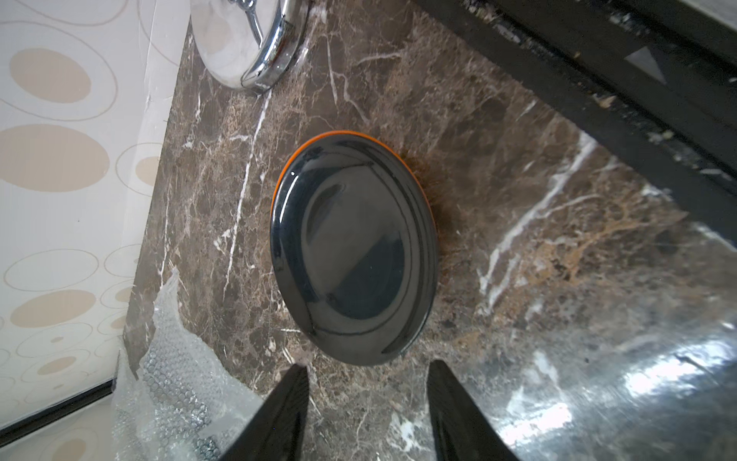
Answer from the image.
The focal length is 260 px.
Moving straight along its axis, the tool tip reaches the level of the grey plate at pixel (355, 255) after 10 cm.
